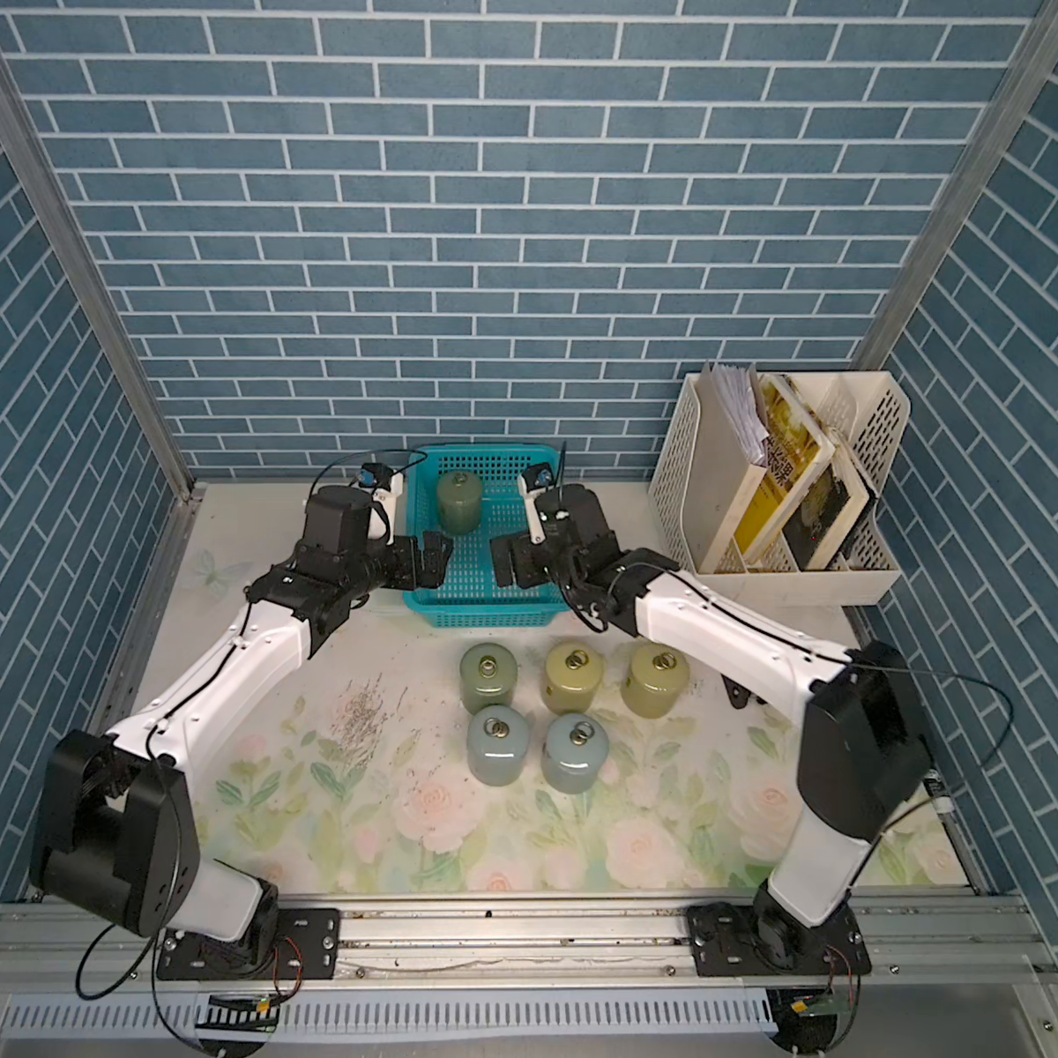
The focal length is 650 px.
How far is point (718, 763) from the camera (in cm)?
90.1
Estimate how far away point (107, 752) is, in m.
0.445
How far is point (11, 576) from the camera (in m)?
0.801
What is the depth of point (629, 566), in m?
0.653
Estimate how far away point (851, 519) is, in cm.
96.3
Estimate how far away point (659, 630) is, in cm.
60.8
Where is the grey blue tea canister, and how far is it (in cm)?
(499, 735), 82.2 cm
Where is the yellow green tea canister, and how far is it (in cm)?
(488, 672), 87.9 cm
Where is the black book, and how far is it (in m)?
(822, 520), 1.003 m
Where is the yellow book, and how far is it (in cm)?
(798, 446), 94.5 cm
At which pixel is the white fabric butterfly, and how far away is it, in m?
(204, 562), 1.121 m
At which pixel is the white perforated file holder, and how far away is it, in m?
(765, 486), 1.018 m
